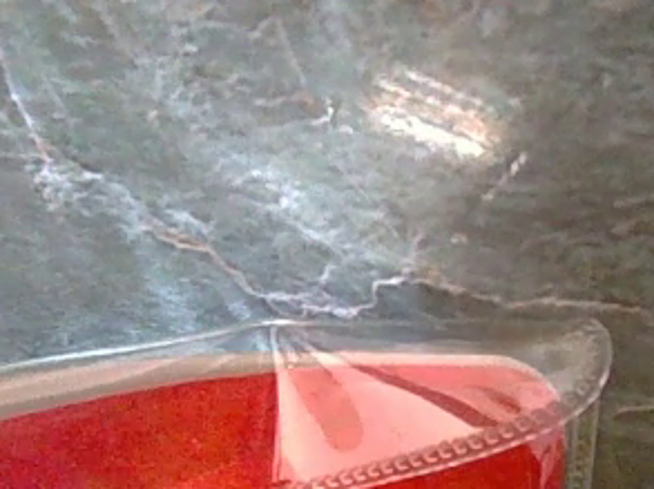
- direct distance the surface at [360, 219]–the surface at [583, 108]: 22 mm.
- direct distance the surface at [590, 336]–the surface at [302, 324]: 28 mm.
- direct distance the surface at [503, 400]–the surface at [39, 159]: 49 mm.
- lens-to-surface at [583, 108] distance: 60 mm.
- depth at the surface at [590, 336]: 69 mm.
- the surface at [503, 400] camera distance: 75 mm.
- the surface at [184, 197] depth from viewpoint: 81 mm.
